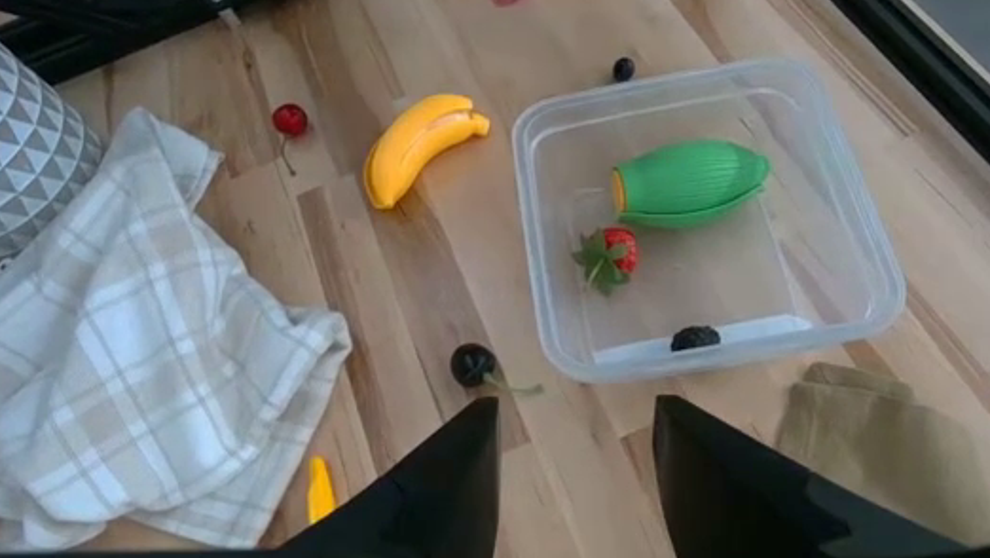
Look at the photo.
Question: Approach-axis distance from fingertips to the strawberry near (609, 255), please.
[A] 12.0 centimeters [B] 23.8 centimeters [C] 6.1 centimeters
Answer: B

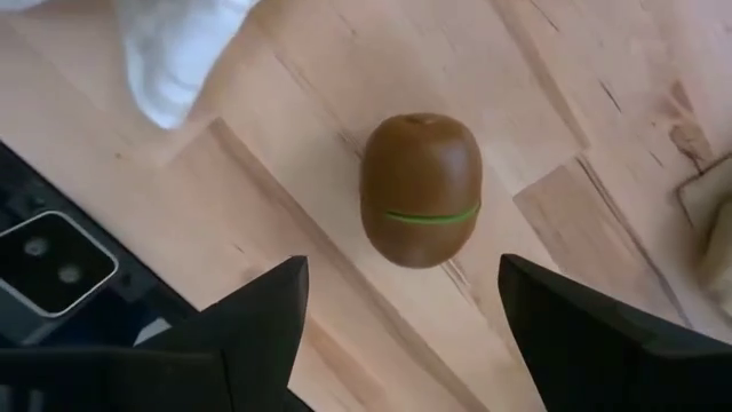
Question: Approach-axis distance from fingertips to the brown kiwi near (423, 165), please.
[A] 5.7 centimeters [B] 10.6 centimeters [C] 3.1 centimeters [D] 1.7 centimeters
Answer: C

